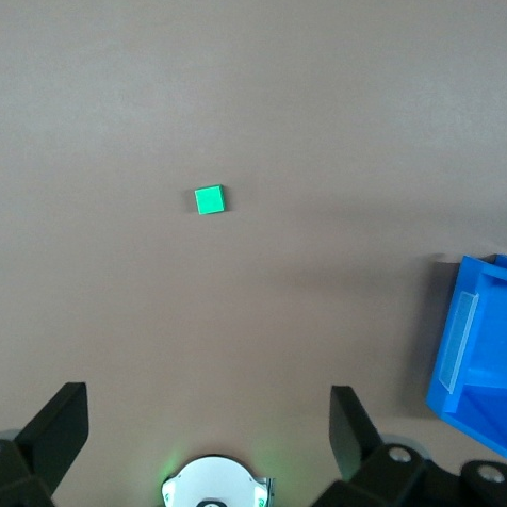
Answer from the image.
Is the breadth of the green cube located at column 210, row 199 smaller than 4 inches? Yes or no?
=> Yes.
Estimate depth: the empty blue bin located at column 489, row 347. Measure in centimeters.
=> 65.5 centimeters.
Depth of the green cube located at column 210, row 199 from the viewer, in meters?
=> 0.583 meters.
